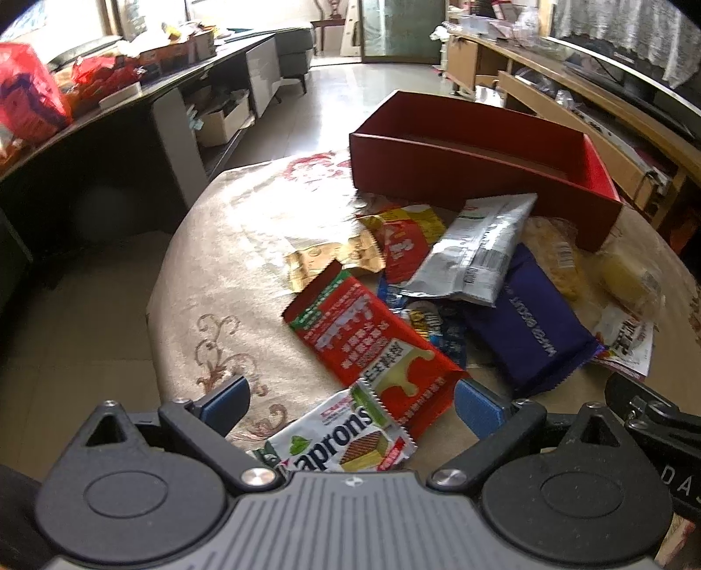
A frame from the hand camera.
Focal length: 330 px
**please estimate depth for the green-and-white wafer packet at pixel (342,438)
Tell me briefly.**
About 17.1 cm from the camera.

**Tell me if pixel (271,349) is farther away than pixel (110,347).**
No.

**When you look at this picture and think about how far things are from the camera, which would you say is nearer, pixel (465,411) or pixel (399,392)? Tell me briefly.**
Closer: pixel (465,411)

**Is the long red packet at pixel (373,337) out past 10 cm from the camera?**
Yes.

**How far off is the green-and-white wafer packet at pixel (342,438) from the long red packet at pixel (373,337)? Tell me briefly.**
Approximately 6.6 cm.

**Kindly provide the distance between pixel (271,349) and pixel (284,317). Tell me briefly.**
2.7 cm or so.

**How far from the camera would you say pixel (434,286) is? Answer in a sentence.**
The depth is 21.7 cm.

